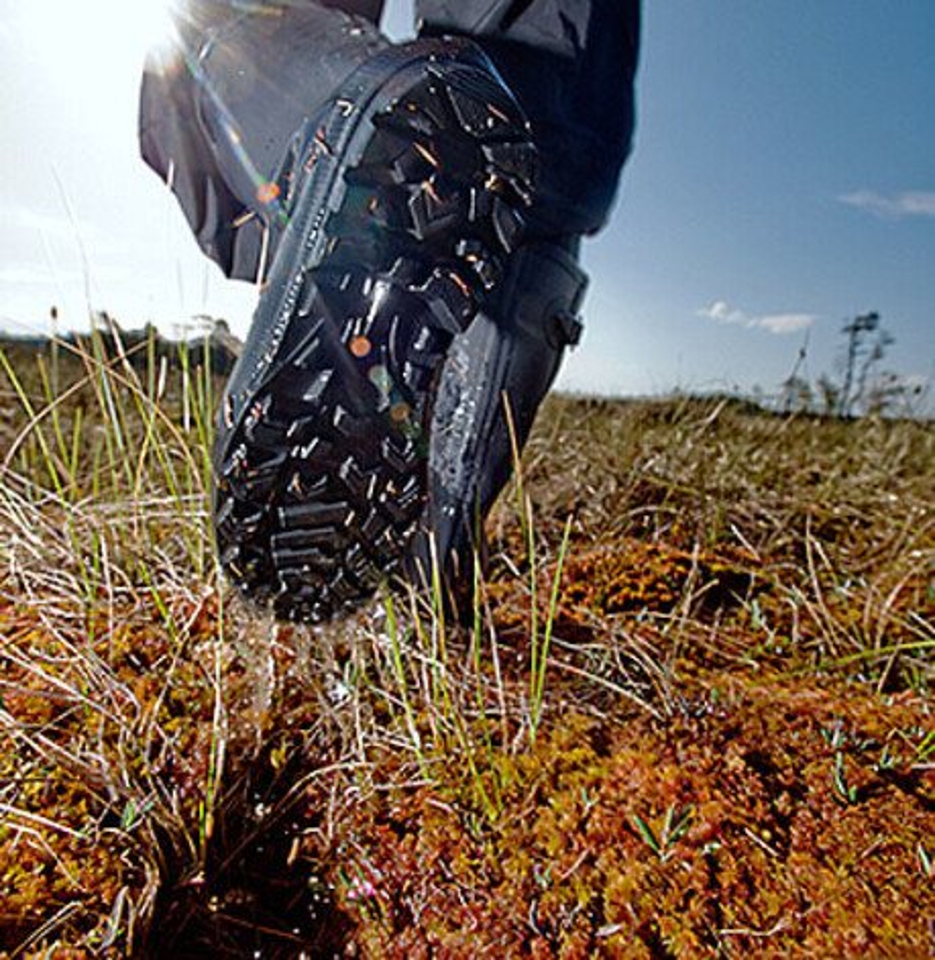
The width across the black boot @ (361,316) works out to 4.1 in.
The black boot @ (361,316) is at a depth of 17.2 in.
